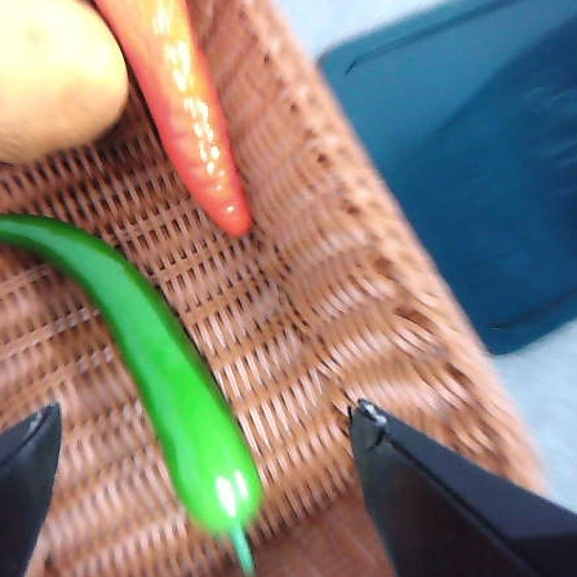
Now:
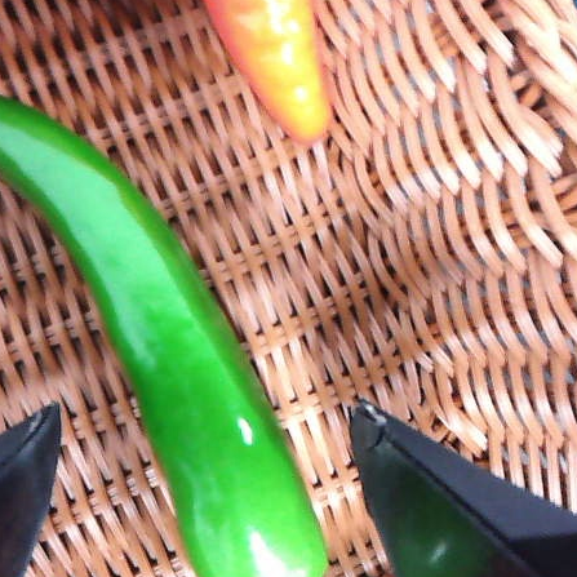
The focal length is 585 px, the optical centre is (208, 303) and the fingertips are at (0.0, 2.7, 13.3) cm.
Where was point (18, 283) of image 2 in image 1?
[60, 332]
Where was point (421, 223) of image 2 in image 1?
[309, 283]
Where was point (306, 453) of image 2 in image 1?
[250, 433]
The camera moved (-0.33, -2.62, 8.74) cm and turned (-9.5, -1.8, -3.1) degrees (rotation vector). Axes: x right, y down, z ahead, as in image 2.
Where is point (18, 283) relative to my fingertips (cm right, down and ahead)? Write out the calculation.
In image 1: (60, 332)
Lens distortion: small
Without the rotation = (60, 332) rotated by (9.5, 1.8, 3.1) degrees = (80, 227)
Shift in x = 80 - 18 = 62 px
Pixels from centre = 80 - 208 = -128 px
Depth = (focal length × move right - pixels from centre × move ahead) / shift = (585 × (-0.33) - (-128) × 8.74) / 62 = (-193.05 - (-1118.72)) / 62 = 925.67 / 62 = 14.9 cm
Right of the camera = (x - centre x) × depth / focal length = (18 - 208) × 14.9 / 585 = -4.8 cm
Down from the camera = (y - centre y) × depth / focal length = (283 - 303) × 14.9 / 585 = -0.5 cm
Offset = (right, down, depth) - fingertips = (-4.8, -0.5, 14.9) - (0.0, 2.7, 13.3) = (-4.8, -3.2, 1.6) cm
Would closing now pinch that exact spot? no
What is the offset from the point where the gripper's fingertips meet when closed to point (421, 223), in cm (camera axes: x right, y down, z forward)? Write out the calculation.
In image 1: (309, 283)
Lens distortion: small
Without the rotation = (309, 283) rotated by (9.5, 1.8, 3.1) degrees = (334, 190)
Shift in x = 334 - 421 = -87 px
Pixels from centre = 334 - 208 = 126 px
Depth = (focal length × move right - pixels from centre × move ahead) / shift = (585 × (-0.33) - 126 × 8.74) / (-87) = (-193.05 - 1101.24) / (-87) = -1294.29 / (-87) = 14.9 cm
Right of the camera = (x - centre x) × depth / focal length = (421 - 208) × 14.9 / 585 = 5.4 cm
Down from the camera = (y - centre y) × depth / focal length = (223 - 303) × 14.9 / 585 = -2.0 cm
Offset = (right, down, depth) - fingertips = (5.4, -2.0, 14.9) - (0.0, 2.7, 13.3) = (5.4, -4.7, 1.6) cm
Would closing now pinch that exact spot? no
